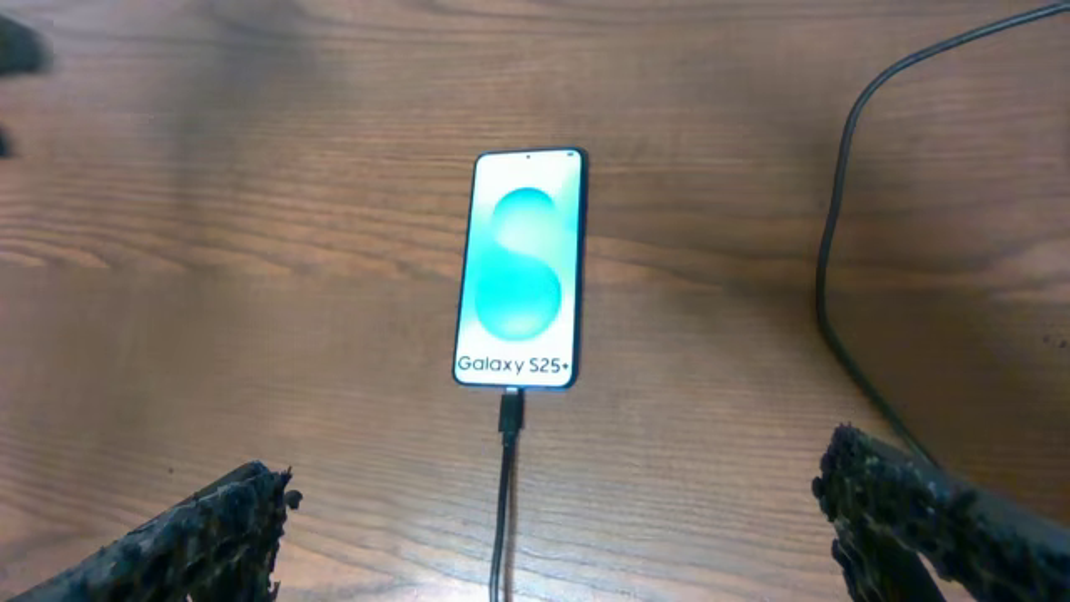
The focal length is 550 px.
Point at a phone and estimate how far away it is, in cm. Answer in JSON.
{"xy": [522, 281], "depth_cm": 33.9}
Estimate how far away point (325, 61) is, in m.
0.440
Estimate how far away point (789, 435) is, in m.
0.293
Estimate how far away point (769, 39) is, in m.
0.368
